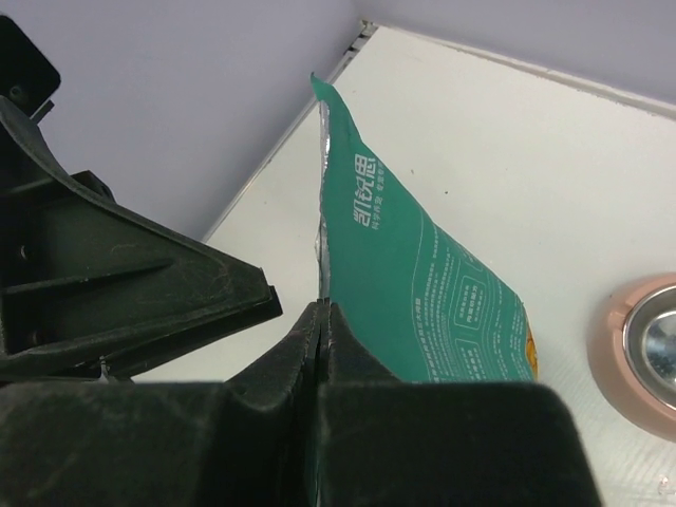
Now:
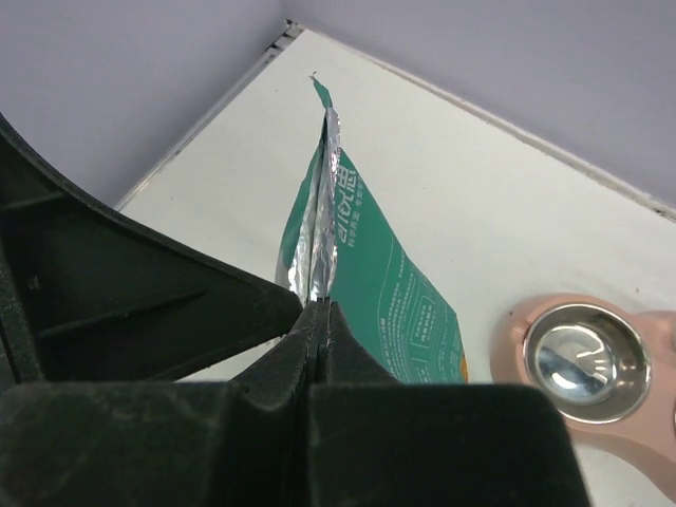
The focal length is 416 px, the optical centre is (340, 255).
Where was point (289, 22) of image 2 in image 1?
[365, 23]
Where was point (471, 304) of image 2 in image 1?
[563, 288]
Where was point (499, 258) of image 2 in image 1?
[595, 236]
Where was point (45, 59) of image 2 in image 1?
[156, 95]
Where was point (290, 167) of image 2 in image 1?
hidden
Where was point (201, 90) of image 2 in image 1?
[286, 101]
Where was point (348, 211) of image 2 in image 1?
[369, 196]
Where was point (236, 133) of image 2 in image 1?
[318, 137]
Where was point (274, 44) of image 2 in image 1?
[351, 47]
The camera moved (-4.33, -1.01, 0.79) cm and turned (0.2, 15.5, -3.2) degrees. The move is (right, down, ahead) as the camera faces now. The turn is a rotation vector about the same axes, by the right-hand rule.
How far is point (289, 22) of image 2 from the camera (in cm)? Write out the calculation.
In image 1: (365, 23)
Lens distortion: small
Corrected for the turn = (365, 23) rotated by (-0.2, -15.5, 3.2) degrees = (265, 20)
Parallax in x = 265 - 289 = -24 px
Pixels from centre = 265 - 340 = -75 px
Depth = (focal length * move right - pixels from centre * move ahead) / parallax = (416 * (-4.33) - (-75) * 0.79) / (-24) = (-1801.28 - (-59.25)) / (-24) = -1742.03 / (-24) = 72.6 cm
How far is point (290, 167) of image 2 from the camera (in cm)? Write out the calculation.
In image 1: hidden, so can't triangulate
Depth ≈ 59.2 cm
